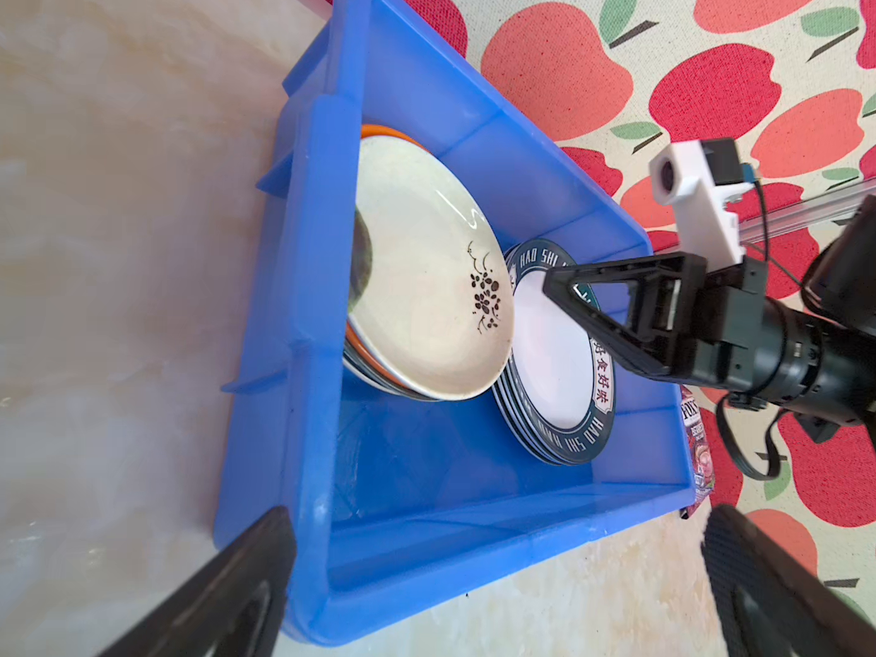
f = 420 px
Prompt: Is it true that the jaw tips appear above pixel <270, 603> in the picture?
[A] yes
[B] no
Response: A

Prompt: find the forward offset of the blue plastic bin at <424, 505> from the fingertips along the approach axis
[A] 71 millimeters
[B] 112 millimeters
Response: B

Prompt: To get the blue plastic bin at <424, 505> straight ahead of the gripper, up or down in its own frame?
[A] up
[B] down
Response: B

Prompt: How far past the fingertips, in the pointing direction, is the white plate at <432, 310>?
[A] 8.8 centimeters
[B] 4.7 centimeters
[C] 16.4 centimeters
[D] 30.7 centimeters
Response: C

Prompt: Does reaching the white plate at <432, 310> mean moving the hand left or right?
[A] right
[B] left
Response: B

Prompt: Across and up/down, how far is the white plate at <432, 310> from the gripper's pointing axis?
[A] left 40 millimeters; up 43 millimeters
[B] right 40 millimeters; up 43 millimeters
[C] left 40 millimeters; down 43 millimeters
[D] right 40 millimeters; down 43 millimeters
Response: C

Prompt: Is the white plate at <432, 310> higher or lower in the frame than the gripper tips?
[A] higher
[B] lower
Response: A

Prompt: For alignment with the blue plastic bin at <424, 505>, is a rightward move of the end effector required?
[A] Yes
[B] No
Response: B

